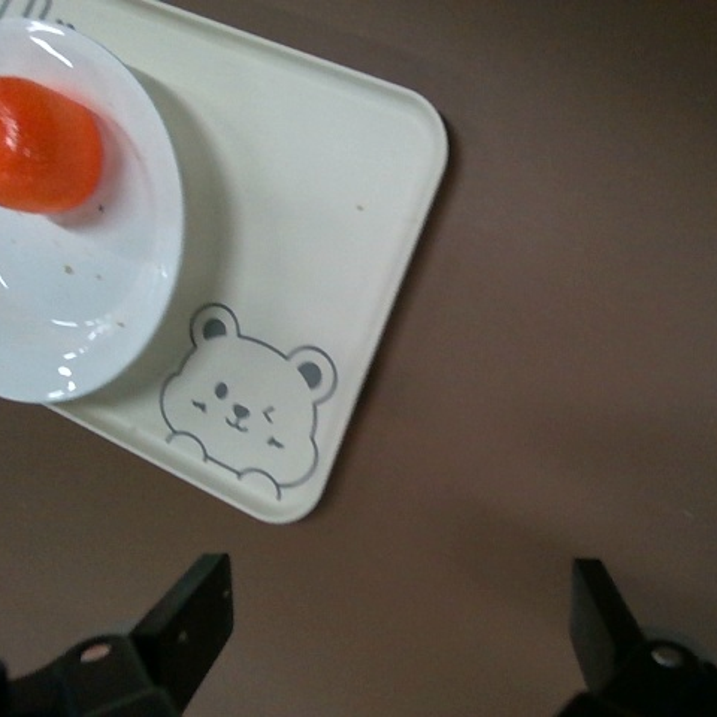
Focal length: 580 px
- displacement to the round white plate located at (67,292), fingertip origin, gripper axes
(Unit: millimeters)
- 237 millimeters to the left; 80 millimeters up; 230 millimeters forward
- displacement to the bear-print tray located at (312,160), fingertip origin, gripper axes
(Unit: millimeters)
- 64 millimeters to the left; 156 millimeters up; 193 millimeters forward
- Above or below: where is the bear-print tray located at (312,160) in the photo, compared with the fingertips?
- above
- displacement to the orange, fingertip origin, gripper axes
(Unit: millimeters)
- 211 millimeters to the left; 162 millimeters up; 168 millimeters forward
